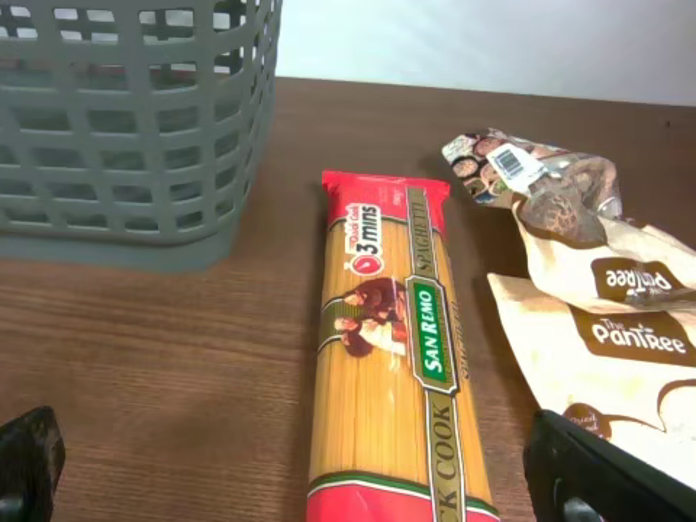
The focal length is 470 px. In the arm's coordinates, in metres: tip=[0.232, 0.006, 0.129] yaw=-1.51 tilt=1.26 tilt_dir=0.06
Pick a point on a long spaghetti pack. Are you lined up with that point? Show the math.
Long spaghetti pack: at (396, 470)
Spot straight below the gripper: below the picture
Error right in the picture ~ 0.048 m
Error up in the picture ~ 0.042 m
Picture right, in the arm's axes = (cos(yaw), sin(yaw)) = (cos(-1.51), sin(-1.51)) = (0.061, -0.998)
Picture up, in the arm's axes = (-sin(yaw), cos(yaw)) = (0.998, 0.061)
Move = error right * picture right + error up * picture up = 0.048 * (0.061, -0.998) + 0.042 * (0.998, 0.061) = (0.045, -0.045) m
Goal = tip + move = (0.232, 0.006) + (0.045, -0.045) = (0.277, -0.039) m
Distance to move = sqrt(0.045**2 + (-0.045)**2) = 0.064 m
Lined up (within 0.02 m)? 0.064 >= 0.02, so no
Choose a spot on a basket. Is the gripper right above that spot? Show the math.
Basket: at (52, 122)
Spot straight below the gripper: below the picture
Error right in the picture ~ -0.125 m
Error up in the picture ~ 0.176 m
Picture right, in the arm's axes = (cos(yaw), sin(yaw)) = (cos(-1.51), sin(-1.51)) = (0.061, -0.998)
Picture up, in the arm's axes = (-sin(yaw), cos(yaw)) = (0.998, 0.061)
Move = error right * picture right + error up * picture up = -0.125 * (0.061, -0.998) + 0.176 * (0.998, 0.061) = (0.168, 0.135) m
Goal = tip + move = (0.232, 0.006) + (0.168, 0.135) = (0.400, 0.141) m
Distance to move = sqrt(0.168**2 + 0.135**2) = 0.216 m
Lined up (within 0.02 m)? 0.216 >= 0.02, so no
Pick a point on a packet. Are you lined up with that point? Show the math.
Packet: at (648, 376)
Spot straight below the gripper: below the picture
Error right in the picture ~ 0.202 m
Error up in the picture ~ 0.106 m
Picture right, in the arm's axes = (cos(yaw), sin(yaw)) = (cos(-1.51), sin(-1.51)) = (0.061, -0.998)
Picture up, in the arm's axes = (-sin(yaw), cos(yaw)) = (0.998, 0.061)
Move = error right * picture right + error up * picture up = 0.202 * (0.061, -0.998) + 0.106 * (0.998, 0.061) = (0.118, -0.195) m
Goal = tip + move = (0.232, 0.006) + (0.118, -0.195) = (0.350, -0.189) m
Distance to move = sqrt(0.118**2 + (-0.195)**2) = 0.228 m
Lined up (within 0.02 m)? 0.228 >= 0.02, so no
